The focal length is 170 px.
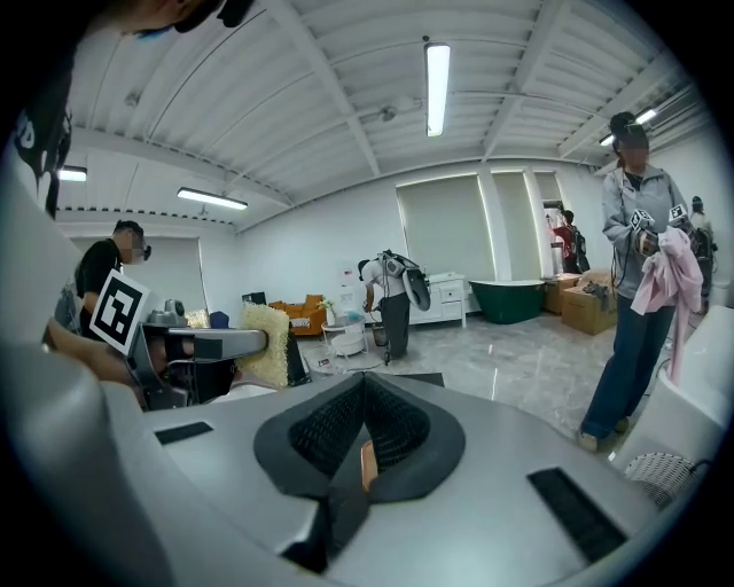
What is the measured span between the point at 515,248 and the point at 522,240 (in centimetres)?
21.5

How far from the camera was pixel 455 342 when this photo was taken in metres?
1.96

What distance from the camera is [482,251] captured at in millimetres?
2706

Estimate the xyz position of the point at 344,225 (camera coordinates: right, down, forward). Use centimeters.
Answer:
(-41.4, -120.2, 312.6)

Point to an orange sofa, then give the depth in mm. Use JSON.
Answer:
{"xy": [298, 310], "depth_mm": 3250}

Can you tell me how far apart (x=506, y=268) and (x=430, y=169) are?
7.220ft

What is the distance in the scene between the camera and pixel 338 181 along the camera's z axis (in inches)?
112.64

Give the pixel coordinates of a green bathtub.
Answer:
(539, 300)

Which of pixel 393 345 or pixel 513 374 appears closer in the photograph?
pixel 513 374

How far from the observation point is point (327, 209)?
10.382ft

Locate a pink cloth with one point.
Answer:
[671,269]

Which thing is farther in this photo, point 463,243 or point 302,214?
point 302,214

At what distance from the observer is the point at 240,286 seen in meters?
3.81

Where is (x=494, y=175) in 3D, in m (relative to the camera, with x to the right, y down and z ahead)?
(2.336, -2.072, 2.404)

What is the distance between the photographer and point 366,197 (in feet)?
9.76

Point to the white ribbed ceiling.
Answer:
[333,126]

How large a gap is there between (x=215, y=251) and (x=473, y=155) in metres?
5.59

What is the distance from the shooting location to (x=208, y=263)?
3.09 metres

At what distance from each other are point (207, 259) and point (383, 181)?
4112 millimetres

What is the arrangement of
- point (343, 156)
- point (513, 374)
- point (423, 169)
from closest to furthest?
point (513, 374) → point (343, 156) → point (423, 169)

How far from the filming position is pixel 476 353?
5.247 ft
